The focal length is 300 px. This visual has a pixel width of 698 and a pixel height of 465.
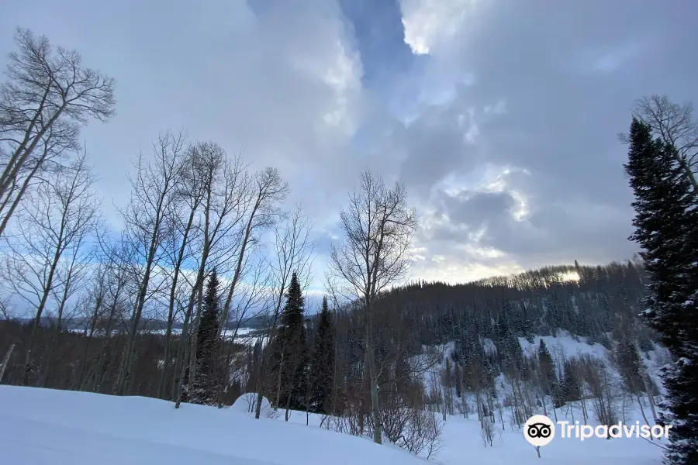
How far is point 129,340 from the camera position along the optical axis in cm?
984

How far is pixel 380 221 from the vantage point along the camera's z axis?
11.5 m

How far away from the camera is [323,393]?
26953 mm

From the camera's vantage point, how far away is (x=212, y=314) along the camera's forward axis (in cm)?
1312

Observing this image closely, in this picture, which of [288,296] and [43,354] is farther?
[43,354]

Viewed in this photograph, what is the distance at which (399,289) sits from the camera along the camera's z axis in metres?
11.7

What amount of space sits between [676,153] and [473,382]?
187 ft

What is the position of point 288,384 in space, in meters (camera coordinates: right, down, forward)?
(-4.06, 10.11, 19.75)

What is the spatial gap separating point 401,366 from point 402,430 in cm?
217

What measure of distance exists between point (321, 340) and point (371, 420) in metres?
18.6

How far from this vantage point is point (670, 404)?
10.9 meters

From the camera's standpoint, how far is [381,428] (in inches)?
442

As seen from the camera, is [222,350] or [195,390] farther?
[195,390]

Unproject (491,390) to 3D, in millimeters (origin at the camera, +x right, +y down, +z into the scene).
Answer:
(30607, 33943, 63719)

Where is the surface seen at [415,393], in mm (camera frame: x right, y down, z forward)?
(2820, 6845, 12602)

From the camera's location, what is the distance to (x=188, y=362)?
1000cm

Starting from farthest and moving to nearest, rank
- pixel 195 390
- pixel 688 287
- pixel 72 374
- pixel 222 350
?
pixel 72 374, pixel 195 390, pixel 222 350, pixel 688 287

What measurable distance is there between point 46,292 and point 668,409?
2576 centimetres

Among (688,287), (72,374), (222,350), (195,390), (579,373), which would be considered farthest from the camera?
(579,373)

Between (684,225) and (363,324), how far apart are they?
1260 cm

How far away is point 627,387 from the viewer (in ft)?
127

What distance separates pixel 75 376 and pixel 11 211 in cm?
1871
